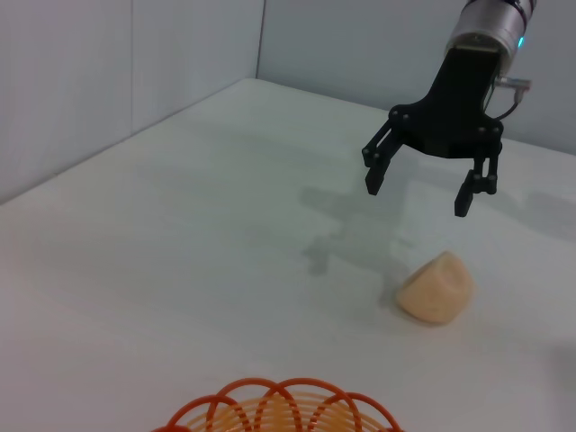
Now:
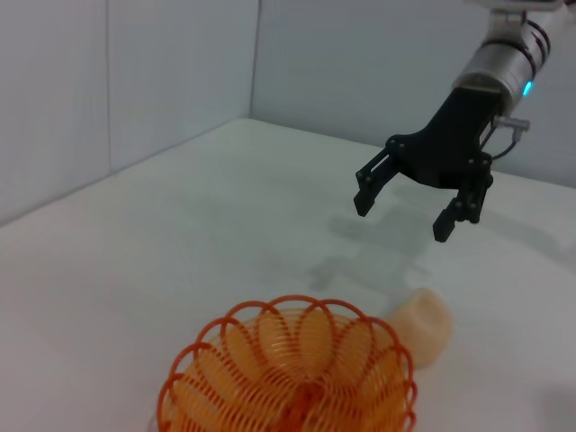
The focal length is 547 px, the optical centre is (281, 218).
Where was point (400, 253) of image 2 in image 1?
[413, 217]
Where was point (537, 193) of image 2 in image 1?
[536, 158]
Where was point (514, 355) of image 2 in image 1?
[524, 313]
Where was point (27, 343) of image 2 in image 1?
[83, 300]
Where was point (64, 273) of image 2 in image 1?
[104, 233]
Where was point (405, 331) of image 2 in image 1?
[431, 292]
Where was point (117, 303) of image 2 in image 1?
[159, 263]
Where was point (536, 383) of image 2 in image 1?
[546, 339]
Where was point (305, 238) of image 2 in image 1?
[324, 202]
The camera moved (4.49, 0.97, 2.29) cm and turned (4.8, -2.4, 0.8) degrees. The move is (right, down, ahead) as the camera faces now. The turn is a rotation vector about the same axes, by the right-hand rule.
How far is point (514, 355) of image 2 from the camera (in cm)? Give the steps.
Match in image 1: (524, 313)
Lens distortion: small
Corrected for the turn = (524, 313) rotated by (-4.8, 2.4, -0.8) degrees = (558, 360)
Disparity in x = 558 - 514 = 44 px
Pixels from centre = 558 - 281 = 277 px
Depth = (focal length × move right - pixels from centre × move ahead) / disparity = (547 × 4.49 - 277 × 2.29) / 44 = (2456.03 - 634.33) / 44 = 1821.7 / 44 = 41.4 cm
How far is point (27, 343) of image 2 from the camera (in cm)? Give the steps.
Match in image 1: (83, 300)
Lens distortion: small
Corrected for the turn = (83, 300) rotated by (-4.8, 2.4, -0.8) degrees = (107, 349)
Disparity in x = 107 - 27 = 80 px
Pixels from centre = 107 - 281 = -174 px
Depth = (focal length × move right - pixels from centre × move ahead) / disparity = (547 × 4.49 - (-174) × 2.29) / 80 = (2456.03 - (-398.46)) / 80 = 2854.49 / 80 = 35.7 cm
